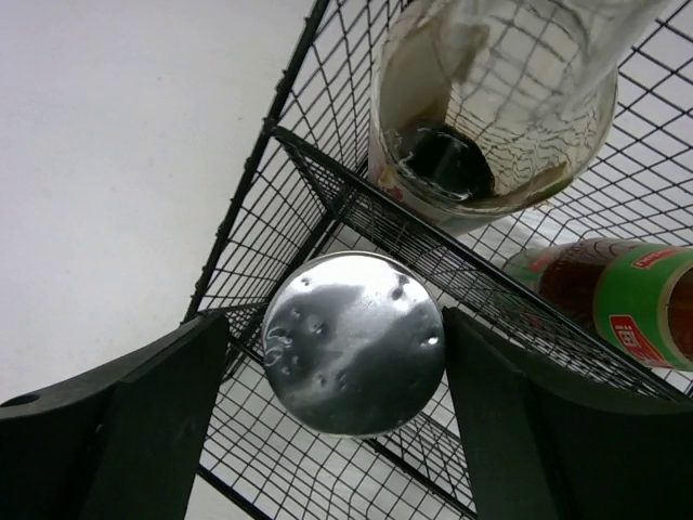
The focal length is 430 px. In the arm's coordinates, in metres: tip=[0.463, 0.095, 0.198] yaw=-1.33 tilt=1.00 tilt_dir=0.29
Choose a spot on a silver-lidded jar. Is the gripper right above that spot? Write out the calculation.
Silver-lidded jar: pixel (354, 340)
Spot straight below the gripper: (333, 318)
Error right in the picture ≈ 0.009 m
Error up in the picture ≈ -0.007 m
Picture right, in the arm's axes = (cos(yaw), sin(yaw)) = (cos(-1.33), sin(-1.33)) = (0.238, -0.971)
Picture up, in the arm's axes = (-sin(yaw), cos(yaw)) = (0.971, 0.238)
Move = error right × picture right + error up × picture up = 0.009 × (0.238, -0.971) + (-0.007) × (0.971, 0.238) = (-0.005, -0.010) m
New position = tip + move = (0.463, 0.095) + (-0.005, -0.010) = (0.458, 0.085) m
Length of the move = √((-0.005)² + (-0.010)²) = 0.011 m
Lined up (within 0.02 m)? 0.011 < 0.02, so yes
